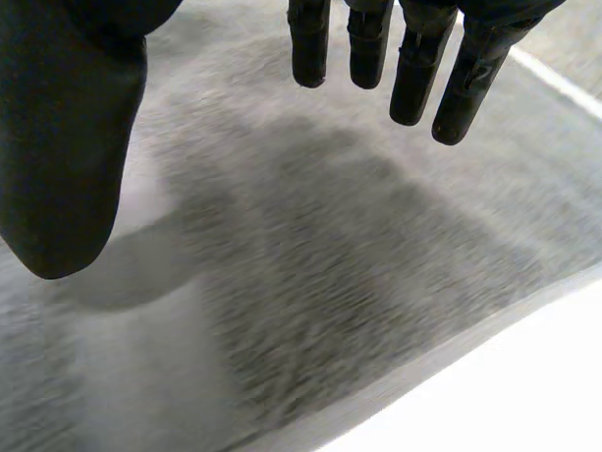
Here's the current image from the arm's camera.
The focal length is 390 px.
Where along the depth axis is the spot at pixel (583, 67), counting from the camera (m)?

approx. 0.624 m

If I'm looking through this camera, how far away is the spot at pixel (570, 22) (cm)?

approx. 62.8 cm

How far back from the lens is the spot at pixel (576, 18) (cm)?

approx. 62.0 cm

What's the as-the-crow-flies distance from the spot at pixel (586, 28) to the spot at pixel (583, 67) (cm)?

approx. 5.9 cm

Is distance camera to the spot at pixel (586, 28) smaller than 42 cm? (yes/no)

no

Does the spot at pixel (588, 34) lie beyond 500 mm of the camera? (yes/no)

yes

